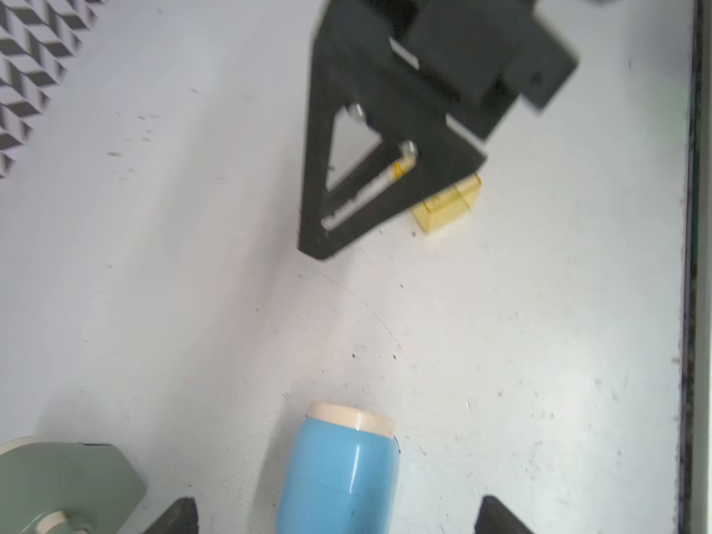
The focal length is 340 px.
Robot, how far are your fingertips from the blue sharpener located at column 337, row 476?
6.3 cm.

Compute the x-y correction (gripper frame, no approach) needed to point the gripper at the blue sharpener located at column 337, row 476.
Right 0.8 cm; down 4.3 cm.

